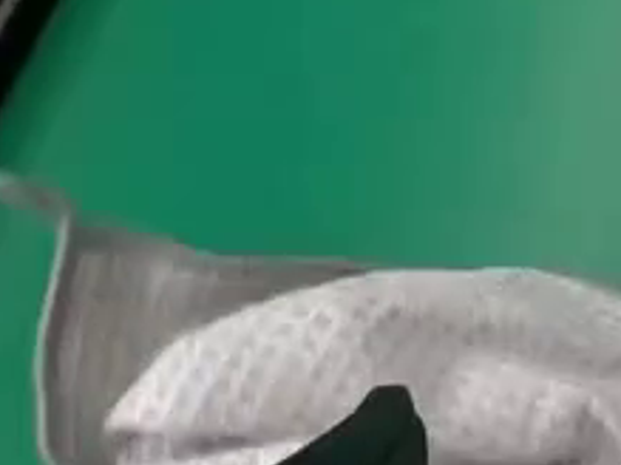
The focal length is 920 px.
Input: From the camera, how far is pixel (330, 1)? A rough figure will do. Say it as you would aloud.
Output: Thirty-nine centimetres
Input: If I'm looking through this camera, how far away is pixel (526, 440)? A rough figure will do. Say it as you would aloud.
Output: Twenty-four centimetres
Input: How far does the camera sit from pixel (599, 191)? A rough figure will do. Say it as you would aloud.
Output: Thirty-one centimetres
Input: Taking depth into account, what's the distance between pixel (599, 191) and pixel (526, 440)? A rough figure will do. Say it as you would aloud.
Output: Twelve centimetres
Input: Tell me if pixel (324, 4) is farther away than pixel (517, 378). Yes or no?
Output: Yes
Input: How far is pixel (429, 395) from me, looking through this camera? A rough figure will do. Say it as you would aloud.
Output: Twenty-five centimetres
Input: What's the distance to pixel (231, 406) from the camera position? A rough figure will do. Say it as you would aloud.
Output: Twenty-six centimetres
